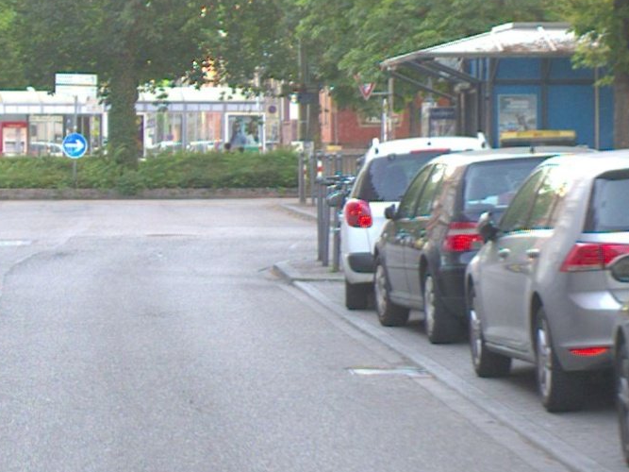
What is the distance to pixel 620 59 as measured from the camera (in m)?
51.2

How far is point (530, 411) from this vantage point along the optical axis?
18874mm

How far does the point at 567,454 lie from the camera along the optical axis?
1669 cm

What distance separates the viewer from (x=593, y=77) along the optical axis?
53.3m

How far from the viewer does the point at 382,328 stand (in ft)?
88.8

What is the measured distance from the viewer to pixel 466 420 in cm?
1852

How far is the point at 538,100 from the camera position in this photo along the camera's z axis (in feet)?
175
